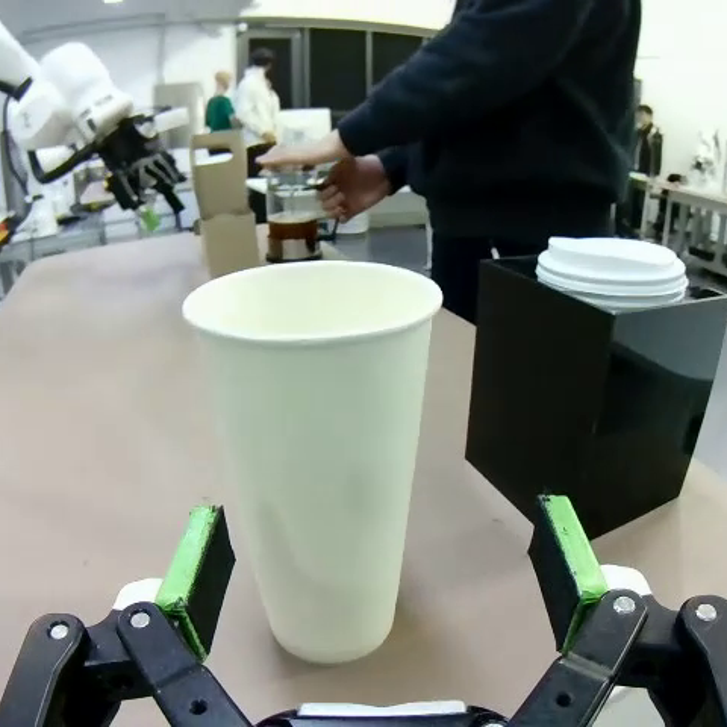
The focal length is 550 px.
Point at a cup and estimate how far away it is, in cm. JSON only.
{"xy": [317, 347], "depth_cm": 15.0}
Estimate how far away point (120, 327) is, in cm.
64.2
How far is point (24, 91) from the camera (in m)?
0.753
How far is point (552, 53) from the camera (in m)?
0.549
